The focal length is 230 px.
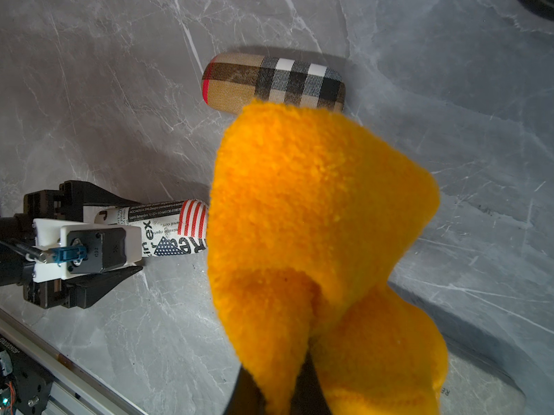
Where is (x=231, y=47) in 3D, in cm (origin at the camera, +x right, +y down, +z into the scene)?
(-5.6, -18.5, 28.6)

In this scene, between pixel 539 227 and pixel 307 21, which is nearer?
pixel 539 227

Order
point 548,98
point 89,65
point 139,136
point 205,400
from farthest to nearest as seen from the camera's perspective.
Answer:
point 89,65 > point 139,136 > point 205,400 > point 548,98

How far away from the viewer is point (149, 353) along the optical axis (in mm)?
320

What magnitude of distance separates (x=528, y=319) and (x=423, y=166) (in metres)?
0.159

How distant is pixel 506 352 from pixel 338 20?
0.353m

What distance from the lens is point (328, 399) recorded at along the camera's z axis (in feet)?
0.259

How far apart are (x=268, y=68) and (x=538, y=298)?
0.324 meters

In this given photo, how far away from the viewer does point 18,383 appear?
369 millimetres

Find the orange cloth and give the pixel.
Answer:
[313,215]

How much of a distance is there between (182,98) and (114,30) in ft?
0.511

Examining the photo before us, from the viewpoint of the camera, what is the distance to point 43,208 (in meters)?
0.221

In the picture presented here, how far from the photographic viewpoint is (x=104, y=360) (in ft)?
1.116

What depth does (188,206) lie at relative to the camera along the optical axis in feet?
0.889

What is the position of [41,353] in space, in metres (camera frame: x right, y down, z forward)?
(-0.370, 0.214, 0.375)

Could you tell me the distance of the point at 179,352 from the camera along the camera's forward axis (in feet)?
1.009

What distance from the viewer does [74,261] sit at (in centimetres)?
19.4

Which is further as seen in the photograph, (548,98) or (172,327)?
(172,327)
